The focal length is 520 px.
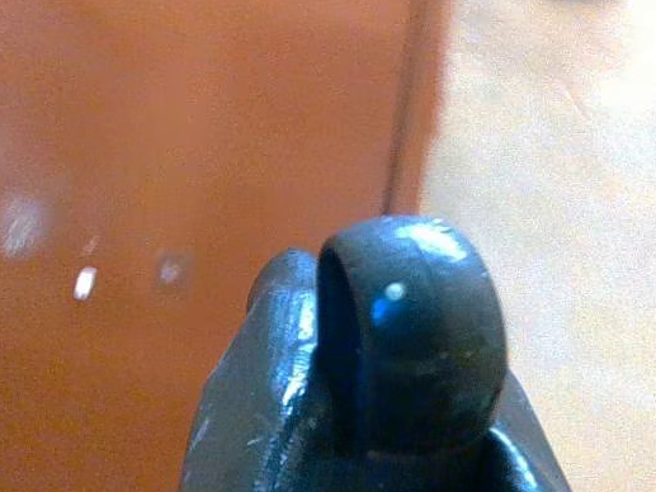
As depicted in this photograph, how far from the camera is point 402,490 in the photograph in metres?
0.058

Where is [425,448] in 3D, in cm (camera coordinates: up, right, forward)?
(-2.2, 1.1, 5.7)

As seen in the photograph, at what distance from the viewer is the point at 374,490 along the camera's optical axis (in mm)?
58

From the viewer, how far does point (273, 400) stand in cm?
5.5

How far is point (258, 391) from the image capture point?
5.7 cm

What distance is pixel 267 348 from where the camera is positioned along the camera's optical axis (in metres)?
0.062

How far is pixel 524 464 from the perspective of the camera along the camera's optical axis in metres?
0.057

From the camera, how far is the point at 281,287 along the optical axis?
7.3cm

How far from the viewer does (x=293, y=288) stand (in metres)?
0.071

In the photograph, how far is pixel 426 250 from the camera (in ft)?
0.195

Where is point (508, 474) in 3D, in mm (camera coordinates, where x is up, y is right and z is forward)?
(-25, 20, 57)

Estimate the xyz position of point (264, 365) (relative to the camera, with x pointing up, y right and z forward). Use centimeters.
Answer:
(-1.4, -0.7, 5.9)
